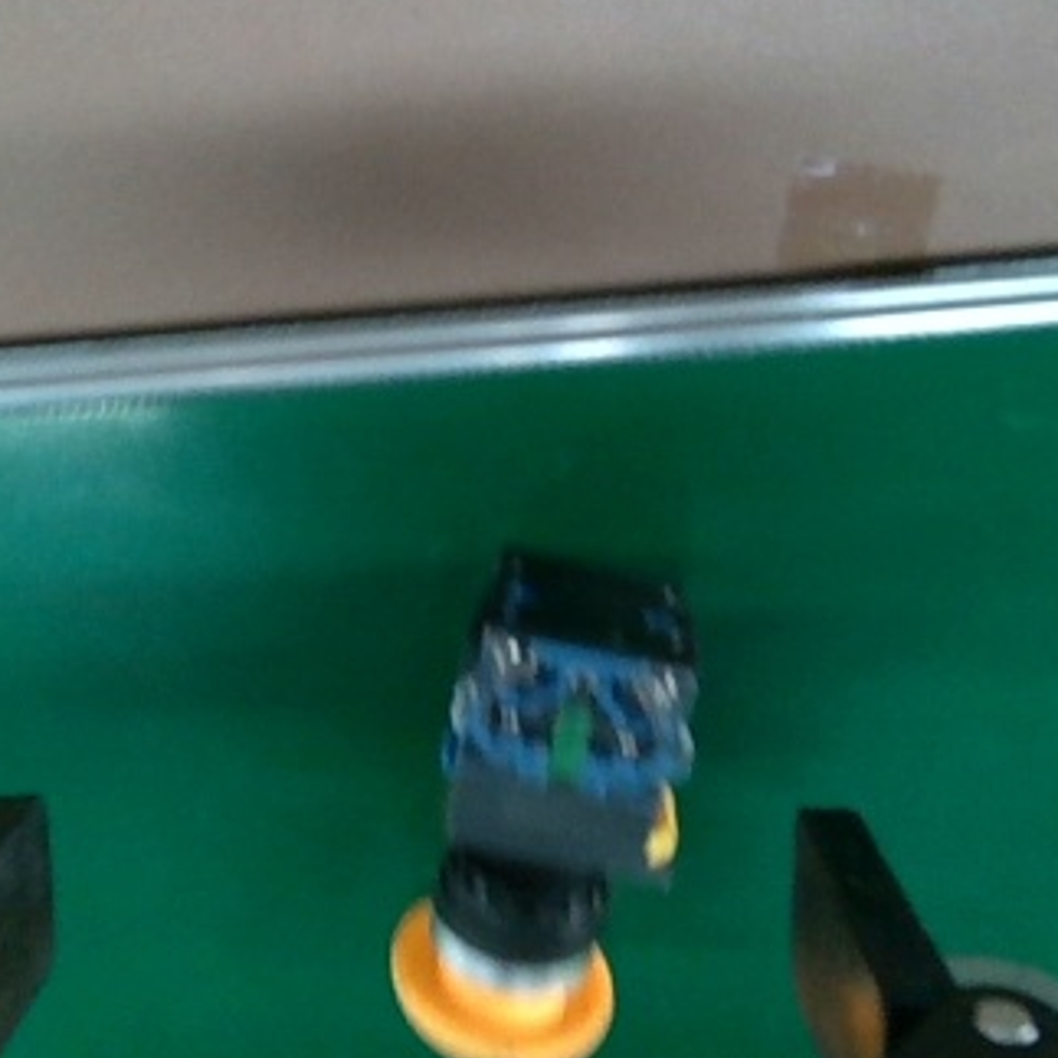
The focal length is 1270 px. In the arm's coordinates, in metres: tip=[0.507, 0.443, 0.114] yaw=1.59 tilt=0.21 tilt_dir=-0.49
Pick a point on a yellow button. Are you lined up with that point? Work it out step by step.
Yellow button: at (555, 804)
Spot straight below the gripper: (461, 721)
Offset right in the picture ≈ 0.015 m
Offset up in the picture ≈ -0.009 m
Picture right, in the arm's axes = (cos(yaw), sin(yaw)) = (cos(1.59), sin(1.59)) = (-0.019, 1.000)
Picture up, in the arm's axes = (-sin(yaw), cos(yaw)) = (-1.000, -0.019)
Move = offset right * picture right + offset up * picture up = 0.015 * (-0.019, 1.000) + (-0.009) * (-1.000, -0.019) = (0.009, 0.015) m
Goal = tip + move = (0.507, 0.443) + (0.009, 0.015) = (0.516, 0.458) m
Distance to move = sqrt(0.009^2 + 0.015^2) = 0.017 m
Lined up (within 0.02 m)? 0.017 < 0.02, so yes
